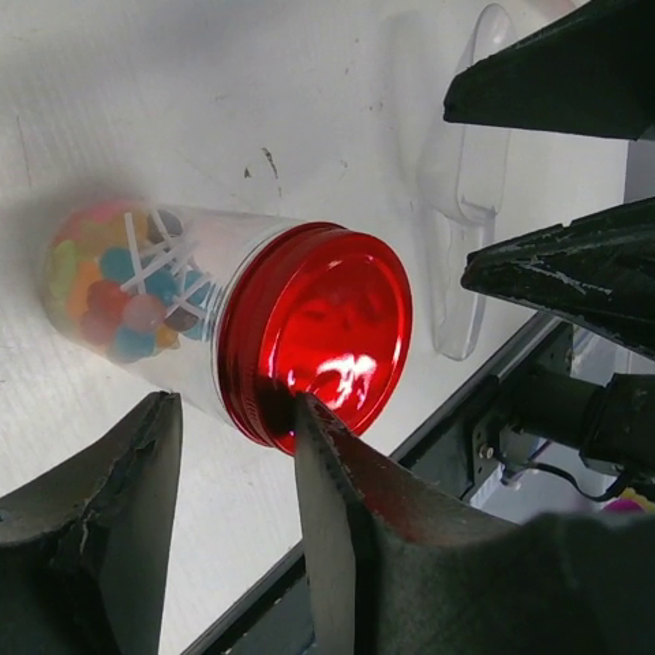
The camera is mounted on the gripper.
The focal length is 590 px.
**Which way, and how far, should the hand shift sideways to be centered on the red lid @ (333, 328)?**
right: 26mm

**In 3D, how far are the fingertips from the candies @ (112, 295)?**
approx. 66mm

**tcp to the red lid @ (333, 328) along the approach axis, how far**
approx. 19mm

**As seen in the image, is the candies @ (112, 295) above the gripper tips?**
yes

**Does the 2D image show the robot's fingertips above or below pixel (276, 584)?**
above

